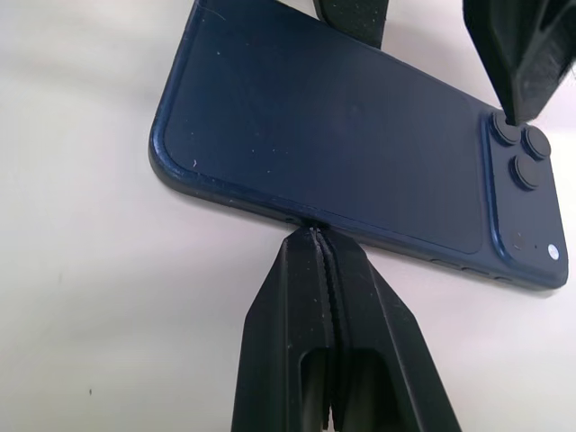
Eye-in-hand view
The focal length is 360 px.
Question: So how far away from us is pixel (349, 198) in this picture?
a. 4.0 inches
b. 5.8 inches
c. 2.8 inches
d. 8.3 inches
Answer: a.

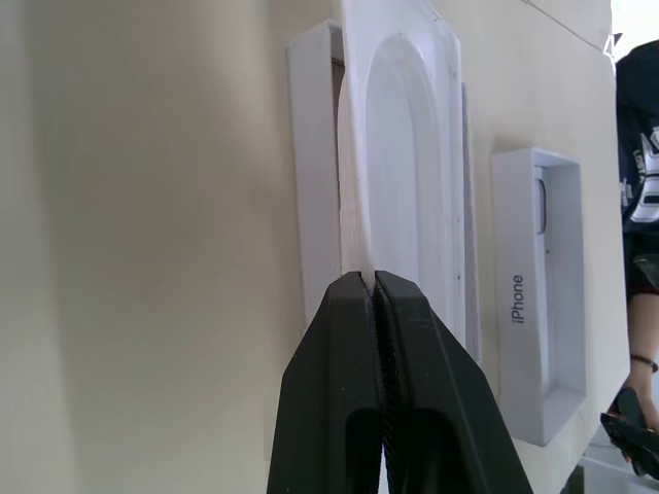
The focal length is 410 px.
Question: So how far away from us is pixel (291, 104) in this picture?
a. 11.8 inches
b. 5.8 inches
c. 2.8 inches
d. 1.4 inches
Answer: b.

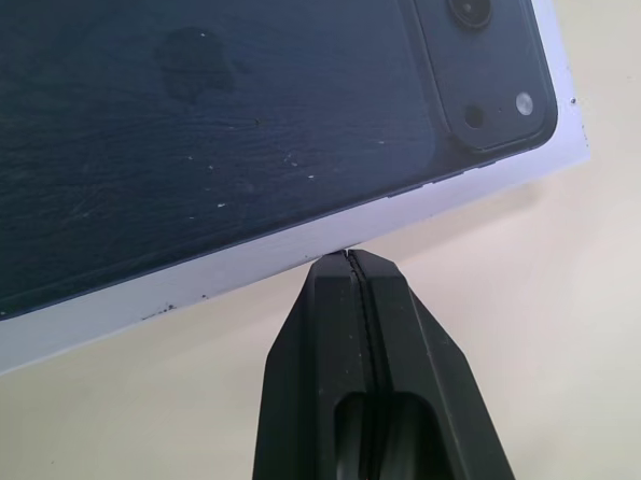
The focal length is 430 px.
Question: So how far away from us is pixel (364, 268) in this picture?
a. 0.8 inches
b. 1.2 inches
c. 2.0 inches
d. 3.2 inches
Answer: d.

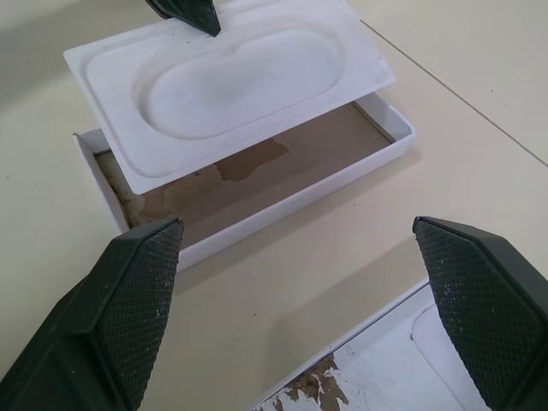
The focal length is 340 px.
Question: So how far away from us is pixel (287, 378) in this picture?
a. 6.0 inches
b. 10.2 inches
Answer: a.

